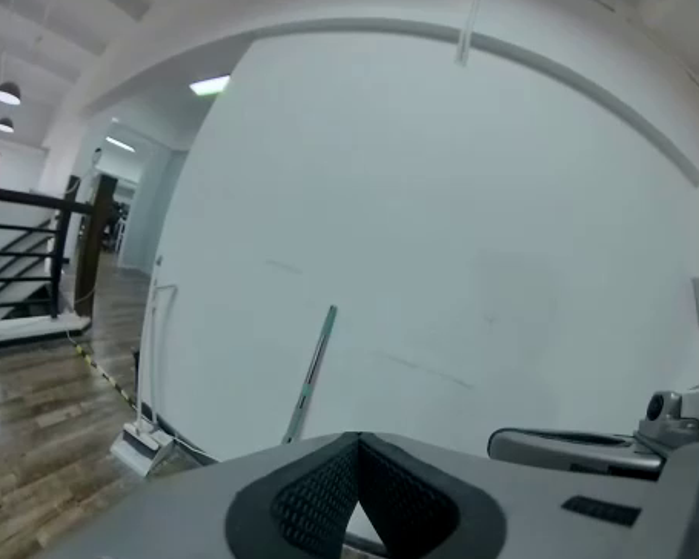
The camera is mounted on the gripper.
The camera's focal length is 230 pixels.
<question>How far is it from the handle near (309, 373) over to point (271, 284)?
(A) 6.2 in (B) 12.4 in (C) 24.8 in</question>
<answer>B</answer>
<question>What depth does the camera see the handle near (309, 373) at?
(A) 24.7 in (B) 43.1 in</question>
<answer>A</answer>
<question>How far from the camera would you say point (427, 330) is?
(A) 24.5 in (B) 9.4 in (C) 5.8 in (D) 15.2 in</question>
<answer>A</answer>
